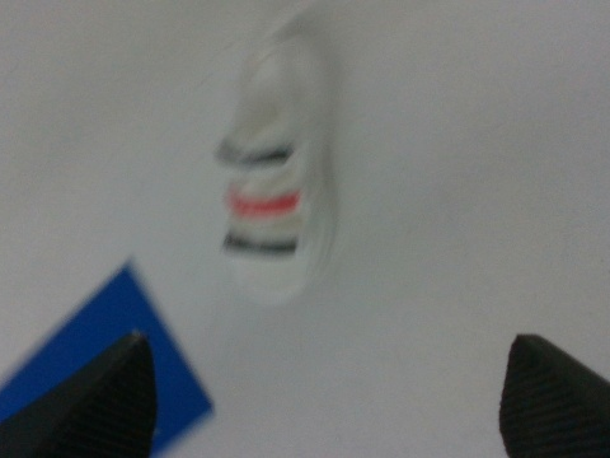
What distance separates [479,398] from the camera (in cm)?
27.7

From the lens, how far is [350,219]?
0.302m

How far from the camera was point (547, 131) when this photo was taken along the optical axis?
27.3 cm

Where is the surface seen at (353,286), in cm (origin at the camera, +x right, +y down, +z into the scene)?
(2.5, 3.0, 30.0)

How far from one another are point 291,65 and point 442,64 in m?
0.080

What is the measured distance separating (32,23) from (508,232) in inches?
13.12

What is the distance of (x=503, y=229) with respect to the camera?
277mm

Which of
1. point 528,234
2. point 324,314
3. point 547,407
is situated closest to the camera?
point 547,407

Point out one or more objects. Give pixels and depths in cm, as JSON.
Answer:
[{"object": "shoe", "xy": [275, 185], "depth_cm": 27.0}, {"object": "mat", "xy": [112, 313], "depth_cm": 34.7}]

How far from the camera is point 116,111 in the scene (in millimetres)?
357

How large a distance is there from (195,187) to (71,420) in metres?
0.257

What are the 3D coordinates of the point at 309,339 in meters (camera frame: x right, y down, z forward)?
(0.002, 0.059, 0.307)

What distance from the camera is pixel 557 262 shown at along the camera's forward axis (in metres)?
0.269

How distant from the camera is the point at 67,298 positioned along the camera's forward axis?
360 mm

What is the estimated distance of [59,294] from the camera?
36.3 centimetres

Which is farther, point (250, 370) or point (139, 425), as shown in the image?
point (250, 370)

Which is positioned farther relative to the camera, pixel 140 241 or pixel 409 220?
pixel 140 241

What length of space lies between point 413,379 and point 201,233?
0.465 feet
